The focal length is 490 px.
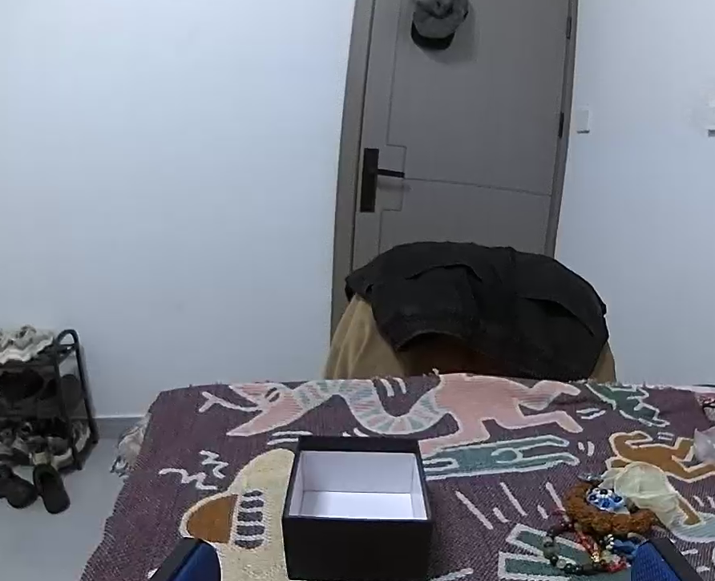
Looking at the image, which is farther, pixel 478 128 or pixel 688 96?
pixel 478 128

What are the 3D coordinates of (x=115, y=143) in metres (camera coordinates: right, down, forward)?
(-0.899, -0.585, 1.633)

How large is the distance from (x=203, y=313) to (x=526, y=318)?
4.359 ft

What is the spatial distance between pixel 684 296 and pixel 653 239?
0.231 metres

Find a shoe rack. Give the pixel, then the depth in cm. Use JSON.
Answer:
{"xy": [10, 393], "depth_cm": 155.7}

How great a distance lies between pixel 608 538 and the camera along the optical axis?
33.6 cm

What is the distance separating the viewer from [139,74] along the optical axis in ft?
5.224

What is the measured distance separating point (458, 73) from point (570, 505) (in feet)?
5.680

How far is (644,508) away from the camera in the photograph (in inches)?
13.91

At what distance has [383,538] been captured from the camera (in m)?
0.304

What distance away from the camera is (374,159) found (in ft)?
5.877

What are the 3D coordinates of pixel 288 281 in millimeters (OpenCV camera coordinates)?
(-258, -38, 1859)

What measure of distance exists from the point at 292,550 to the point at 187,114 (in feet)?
5.552

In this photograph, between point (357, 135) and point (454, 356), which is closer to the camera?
point (454, 356)

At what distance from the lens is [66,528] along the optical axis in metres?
1.302

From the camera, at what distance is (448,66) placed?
1737mm

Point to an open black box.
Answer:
(356, 509)

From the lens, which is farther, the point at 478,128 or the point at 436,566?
the point at 478,128

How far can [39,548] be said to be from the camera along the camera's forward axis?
3.888ft
